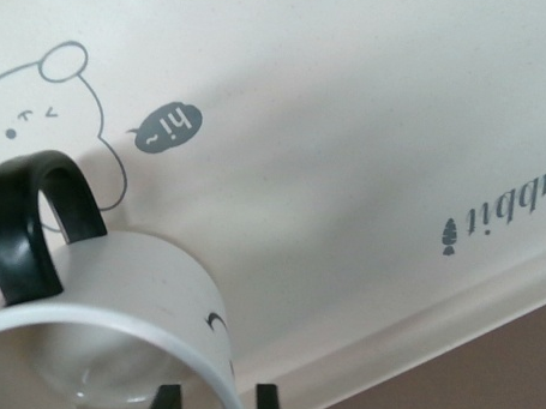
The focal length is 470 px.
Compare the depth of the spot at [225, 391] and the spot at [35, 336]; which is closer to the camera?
The spot at [225, 391] is in front.

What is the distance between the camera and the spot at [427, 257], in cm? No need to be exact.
It's about 21cm away.

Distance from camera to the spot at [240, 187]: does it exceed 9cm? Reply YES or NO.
YES

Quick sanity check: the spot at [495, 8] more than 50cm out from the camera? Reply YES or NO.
NO

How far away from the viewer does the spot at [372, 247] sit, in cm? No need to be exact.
That's 21cm.

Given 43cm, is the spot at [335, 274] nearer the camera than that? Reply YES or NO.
YES

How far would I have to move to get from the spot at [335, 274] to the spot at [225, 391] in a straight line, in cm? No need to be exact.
Estimated: 10cm.

